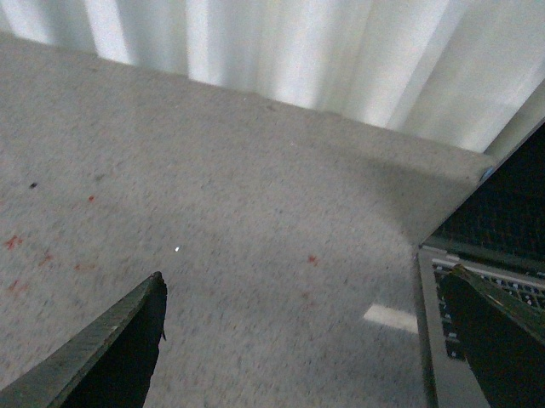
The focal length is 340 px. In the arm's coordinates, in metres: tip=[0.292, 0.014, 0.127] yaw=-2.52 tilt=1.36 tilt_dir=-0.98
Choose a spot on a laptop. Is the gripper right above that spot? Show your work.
Laptop: pixel (502, 256)
Where the gripper would land: below the picture
Gap right in the picture: about 0.263 m
Gap up in the picture: about 0.170 m
Picture right, in the arm's axes = (cos(yaw), sin(yaw)) = (cos(-2.52), sin(-2.52)) = (-0.813, -0.582)
Picture up, in the arm's axes = (-sin(yaw), cos(yaw)) = (0.582, -0.813)
Move = gap right * picture right + gap up * picture up = 0.263 * (-0.813, -0.582) + 0.170 * (0.582, -0.813) = (-0.115, -0.291) m
Goal = tip + move = (0.292, 0.014) + (-0.115, -0.291) = (0.177, -0.277) m
Distance to move = sqrt((-0.115)^2 + (-0.291)^2) = 0.313 m
Lined up (within 0.02 m)? 0.313 >= 0.02, so no
